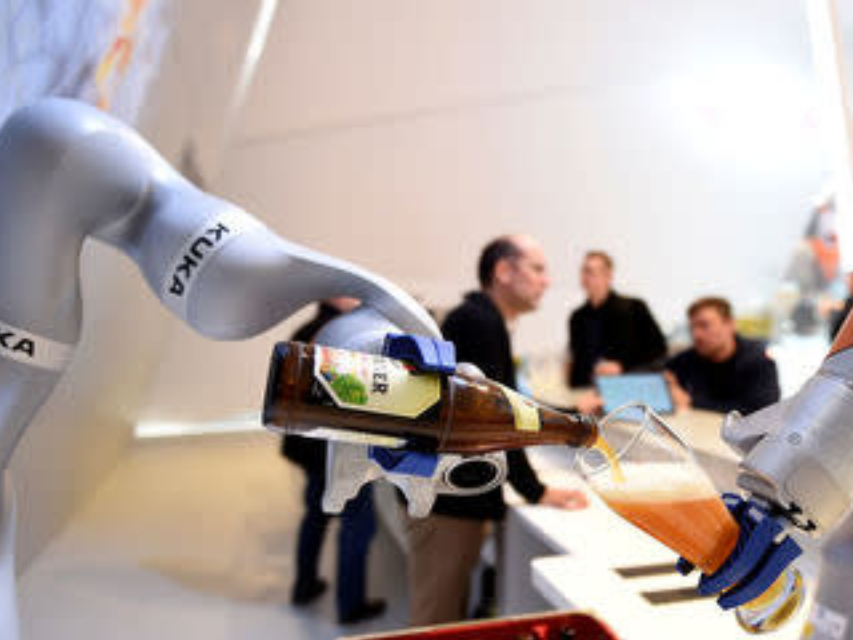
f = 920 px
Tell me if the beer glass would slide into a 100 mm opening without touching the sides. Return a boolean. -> True
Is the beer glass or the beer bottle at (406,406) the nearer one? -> beer bottle
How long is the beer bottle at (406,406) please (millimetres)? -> 239
